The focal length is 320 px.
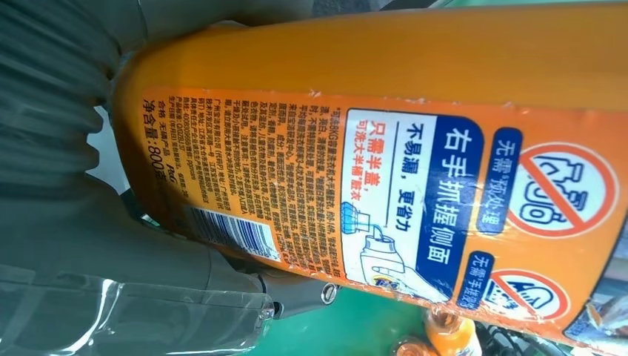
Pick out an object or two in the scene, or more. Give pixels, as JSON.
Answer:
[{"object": "back label", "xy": [371, 193]}]

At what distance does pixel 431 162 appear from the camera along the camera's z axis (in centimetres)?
6.3

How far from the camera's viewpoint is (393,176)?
66 mm
